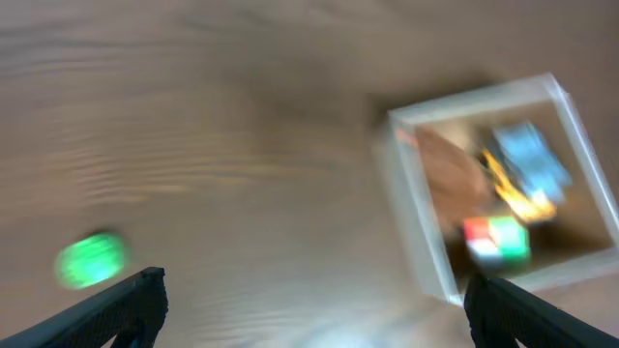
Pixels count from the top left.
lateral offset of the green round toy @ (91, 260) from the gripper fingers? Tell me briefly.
Something like 9.7in left.

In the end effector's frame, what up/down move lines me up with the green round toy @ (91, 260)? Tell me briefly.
You'd move 6.6in down.

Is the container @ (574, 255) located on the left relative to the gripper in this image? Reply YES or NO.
NO

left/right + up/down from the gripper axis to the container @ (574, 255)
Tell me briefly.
It's 11.4in right and 6.2in down in the gripper's frame.

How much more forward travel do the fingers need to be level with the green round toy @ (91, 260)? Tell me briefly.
Something like 7.9in.

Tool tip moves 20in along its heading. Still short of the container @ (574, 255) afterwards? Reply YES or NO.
NO

